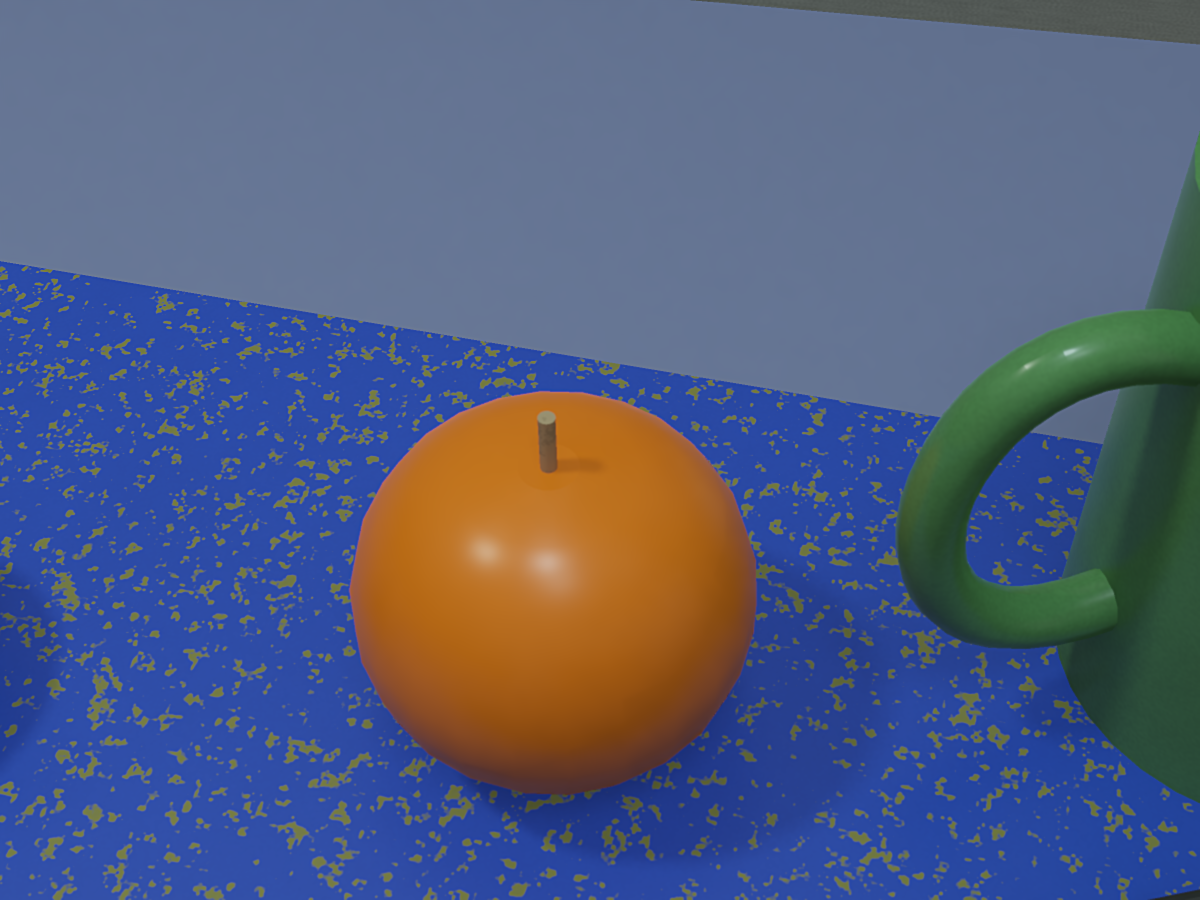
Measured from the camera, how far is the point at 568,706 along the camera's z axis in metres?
0.236

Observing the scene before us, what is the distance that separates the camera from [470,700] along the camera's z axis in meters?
0.238

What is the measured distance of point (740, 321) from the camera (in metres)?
0.346

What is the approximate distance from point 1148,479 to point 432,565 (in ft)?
0.336

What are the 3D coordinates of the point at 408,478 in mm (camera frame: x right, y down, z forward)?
(-28, 4, 250)

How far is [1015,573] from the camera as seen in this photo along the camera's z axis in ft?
0.989

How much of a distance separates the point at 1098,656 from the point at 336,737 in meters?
0.123

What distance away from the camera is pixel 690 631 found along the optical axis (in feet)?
0.789

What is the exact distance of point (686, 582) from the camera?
24.0 cm

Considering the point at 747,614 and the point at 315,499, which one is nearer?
the point at 747,614

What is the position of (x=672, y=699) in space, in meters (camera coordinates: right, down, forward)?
(0.010, 0.035, 0.242)

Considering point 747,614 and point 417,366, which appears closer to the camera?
point 747,614

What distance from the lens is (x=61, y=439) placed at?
1.066ft

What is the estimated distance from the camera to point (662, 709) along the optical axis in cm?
24.2

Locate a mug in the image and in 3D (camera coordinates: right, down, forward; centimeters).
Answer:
(1120,522), at (7.8, 1.1, 25.6)

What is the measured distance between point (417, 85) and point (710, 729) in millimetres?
188

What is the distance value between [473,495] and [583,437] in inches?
0.73

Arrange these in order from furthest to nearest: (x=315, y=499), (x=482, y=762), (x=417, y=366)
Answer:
1. (x=417, y=366)
2. (x=315, y=499)
3. (x=482, y=762)
